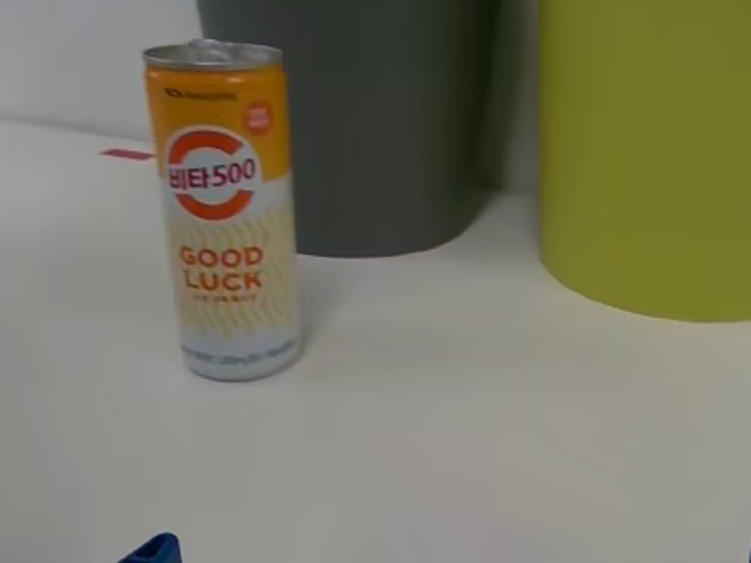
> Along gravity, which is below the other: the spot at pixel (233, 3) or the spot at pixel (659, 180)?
spot at pixel (659, 180)
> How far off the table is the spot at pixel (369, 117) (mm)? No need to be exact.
85
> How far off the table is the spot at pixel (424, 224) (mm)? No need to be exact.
18
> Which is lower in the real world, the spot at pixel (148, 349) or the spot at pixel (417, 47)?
spot at pixel (148, 349)
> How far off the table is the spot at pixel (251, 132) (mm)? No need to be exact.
109
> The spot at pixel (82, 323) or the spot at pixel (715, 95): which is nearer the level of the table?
spot at pixel (82, 323)
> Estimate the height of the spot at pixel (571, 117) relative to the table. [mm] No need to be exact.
96
